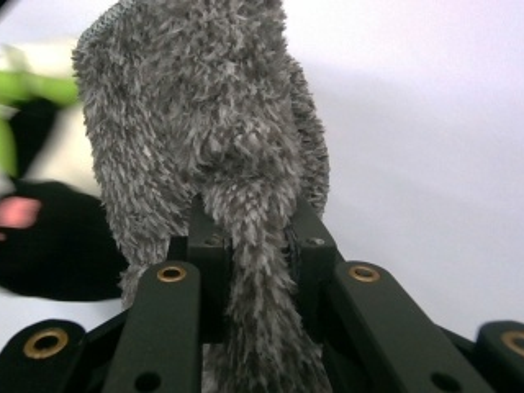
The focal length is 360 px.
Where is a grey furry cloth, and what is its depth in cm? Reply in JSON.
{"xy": [203, 126], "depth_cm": 9.5}
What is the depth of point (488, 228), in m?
0.183
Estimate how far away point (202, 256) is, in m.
0.078
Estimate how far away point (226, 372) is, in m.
0.079
